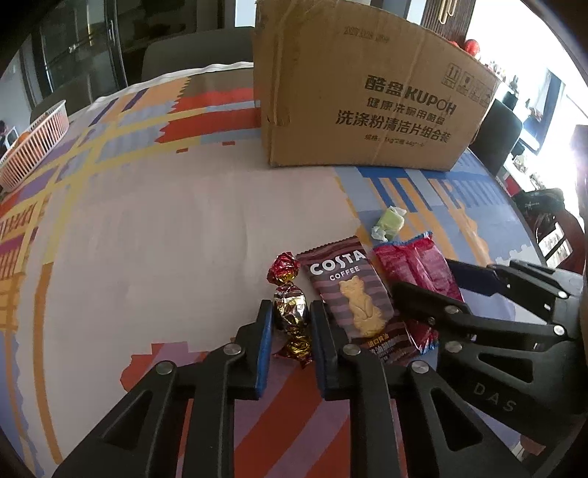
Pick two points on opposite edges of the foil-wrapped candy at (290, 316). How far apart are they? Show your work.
Physical size ≈ 6.1 cm
Edges: (281, 254), (297, 360)
Apparent size = √((297 - 281)² + (360 - 254)²) = 107 px
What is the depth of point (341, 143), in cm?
17.6
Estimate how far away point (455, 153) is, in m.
0.196
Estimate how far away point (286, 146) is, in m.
0.170
